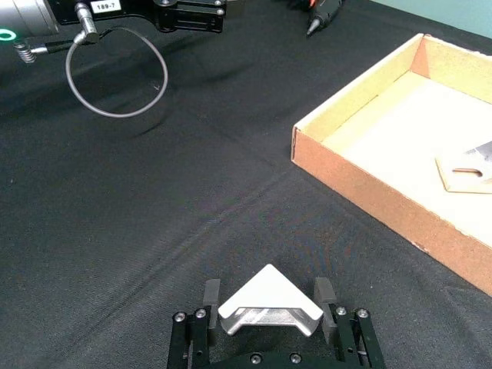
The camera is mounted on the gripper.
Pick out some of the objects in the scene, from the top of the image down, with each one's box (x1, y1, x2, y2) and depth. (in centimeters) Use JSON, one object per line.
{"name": "metal part", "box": [75, 2, 99, 43], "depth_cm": 22.0}
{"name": "brown cardboard box", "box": [292, 35, 492, 295], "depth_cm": 27.3}
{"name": "metal part", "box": [14, 41, 36, 64], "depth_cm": 26.2}
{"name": "metal part", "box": [31, 44, 48, 55], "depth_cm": 26.7}
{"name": "metal part", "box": [218, 264, 323, 337], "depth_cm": 13.0}
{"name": "metal part", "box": [336, 307, 347, 316], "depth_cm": 12.2}
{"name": "metal part", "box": [357, 309, 369, 318], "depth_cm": 11.8}
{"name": "metal part", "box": [174, 312, 186, 322], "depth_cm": 11.9}

